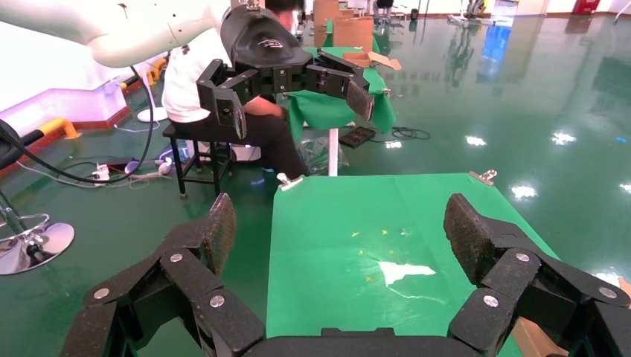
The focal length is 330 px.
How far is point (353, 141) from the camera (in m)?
2.596
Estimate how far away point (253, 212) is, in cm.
183.1
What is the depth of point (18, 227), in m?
1.371
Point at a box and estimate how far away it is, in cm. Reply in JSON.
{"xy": [351, 29], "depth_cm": 330.4}
